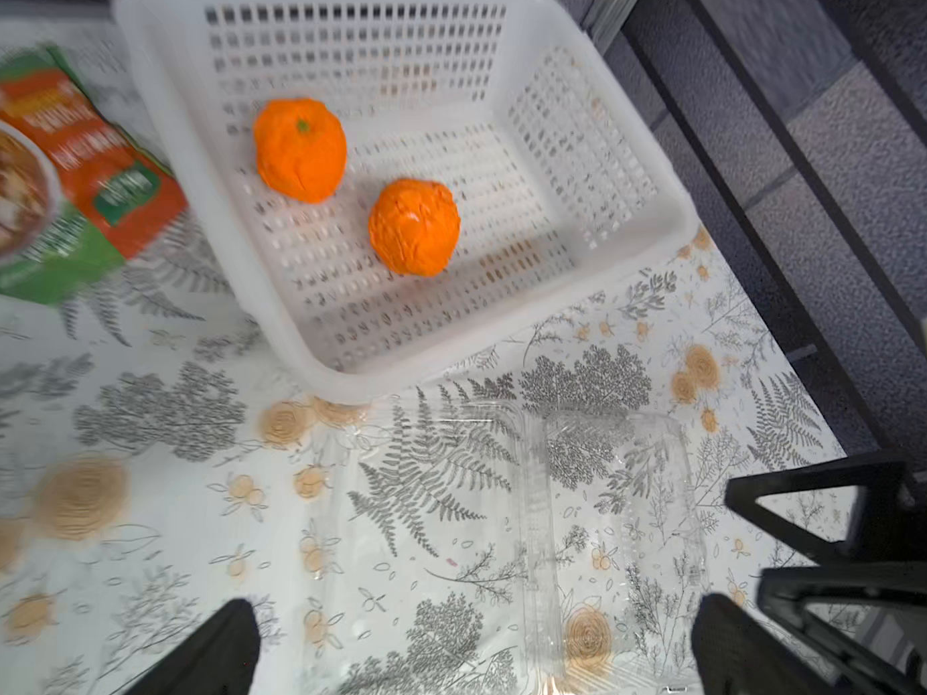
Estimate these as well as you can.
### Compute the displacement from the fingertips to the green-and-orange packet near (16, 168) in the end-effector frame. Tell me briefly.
27.4 cm left, 6.1 cm up and 22.9 cm forward.

